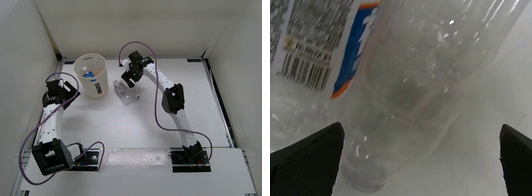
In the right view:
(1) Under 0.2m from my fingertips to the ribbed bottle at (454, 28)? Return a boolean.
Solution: true
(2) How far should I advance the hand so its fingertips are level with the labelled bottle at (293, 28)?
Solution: 2.4cm
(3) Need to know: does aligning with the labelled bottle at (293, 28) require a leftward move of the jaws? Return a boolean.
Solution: true
